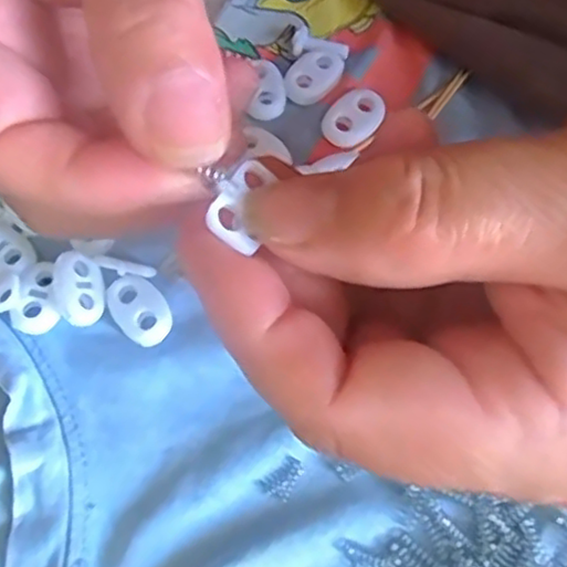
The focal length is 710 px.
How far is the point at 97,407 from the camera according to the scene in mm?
199

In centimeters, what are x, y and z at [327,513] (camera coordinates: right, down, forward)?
(1.1, 5.9, 19.0)

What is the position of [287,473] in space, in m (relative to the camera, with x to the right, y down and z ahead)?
(0.001, 0.050, 0.195)

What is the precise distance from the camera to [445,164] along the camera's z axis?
11.8 cm

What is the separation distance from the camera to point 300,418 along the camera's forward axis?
119 mm

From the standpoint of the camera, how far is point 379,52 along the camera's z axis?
239 mm

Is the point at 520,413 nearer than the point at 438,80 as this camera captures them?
Yes

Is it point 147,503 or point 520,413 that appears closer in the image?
point 520,413

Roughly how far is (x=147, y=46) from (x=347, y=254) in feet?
0.17

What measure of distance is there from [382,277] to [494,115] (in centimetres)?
13.1

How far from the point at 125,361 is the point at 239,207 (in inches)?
3.50

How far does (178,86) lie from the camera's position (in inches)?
4.90

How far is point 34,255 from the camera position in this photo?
0.21 metres

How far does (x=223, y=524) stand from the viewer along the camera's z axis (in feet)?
0.63

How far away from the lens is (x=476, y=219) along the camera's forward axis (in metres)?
0.12

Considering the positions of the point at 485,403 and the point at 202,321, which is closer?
the point at 485,403

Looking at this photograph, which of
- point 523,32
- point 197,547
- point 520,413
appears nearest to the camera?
point 520,413

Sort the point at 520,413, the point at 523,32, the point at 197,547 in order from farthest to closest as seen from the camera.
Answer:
the point at 523,32
the point at 197,547
the point at 520,413

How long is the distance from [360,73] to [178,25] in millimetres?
123

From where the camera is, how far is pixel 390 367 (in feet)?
0.38

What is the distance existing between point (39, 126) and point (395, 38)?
0.15 m

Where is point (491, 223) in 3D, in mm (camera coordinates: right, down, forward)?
(33, -10, 116)

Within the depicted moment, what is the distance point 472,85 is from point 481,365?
0.15 m
